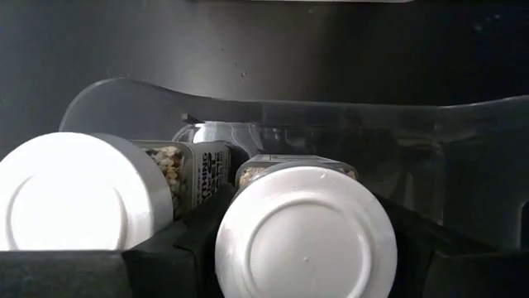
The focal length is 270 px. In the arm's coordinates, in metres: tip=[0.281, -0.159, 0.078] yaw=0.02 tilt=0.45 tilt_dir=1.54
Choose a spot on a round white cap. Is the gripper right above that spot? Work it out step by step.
Round white cap: at (306, 247)
Spot straight below the gripper: (291, 198)
Error right in the picture ~ -0.001 m
Error up in the picture ~ -0.009 m
Picture right, in the arm's axes = (cos(yaw), sin(yaw)) = (cos(0.02), sin(0.02)) = (1.000, 0.020)
Picture up, in the arm's axes = (-sin(yaw), cos(yaw)) = (-0.020, 1.000)
Move = error right * picture right + error up * picture up = -0.001 * (1.000, 0.020) + (-0.009) * (-0.020, 1.000) = (-0.001, -0.009) m
New position = tip + move = (0.281, -0.159) + (-0.001, -0.009) = (0.280, -0.168) m
Length of the move = sqrt((-0.001)**2 + (-0.009)**2) = 0.009 m
Lined up (within 0.02 m)? 0.009 < 0.02, so yes
